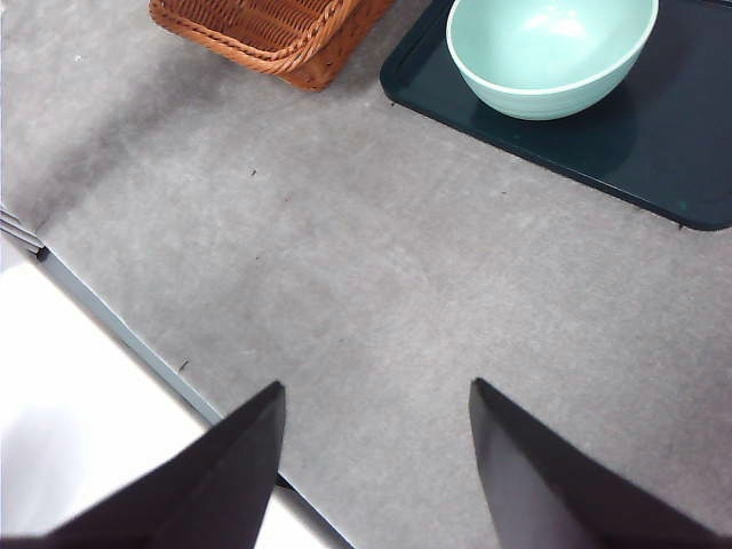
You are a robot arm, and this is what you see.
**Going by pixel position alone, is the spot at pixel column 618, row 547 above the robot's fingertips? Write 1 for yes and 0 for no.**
0

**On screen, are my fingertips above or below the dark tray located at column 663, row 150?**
below

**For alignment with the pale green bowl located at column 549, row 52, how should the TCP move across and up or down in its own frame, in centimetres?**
right 12.2 centimetres, up 8.5 centimetres

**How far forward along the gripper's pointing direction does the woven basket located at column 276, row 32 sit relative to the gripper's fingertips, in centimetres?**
39.9 centimetres

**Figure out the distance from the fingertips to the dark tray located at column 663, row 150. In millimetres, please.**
277 millimetres

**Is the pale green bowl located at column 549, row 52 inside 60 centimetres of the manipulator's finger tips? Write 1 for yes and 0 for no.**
1

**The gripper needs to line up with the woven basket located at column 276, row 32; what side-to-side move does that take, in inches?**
left 3.4 inches

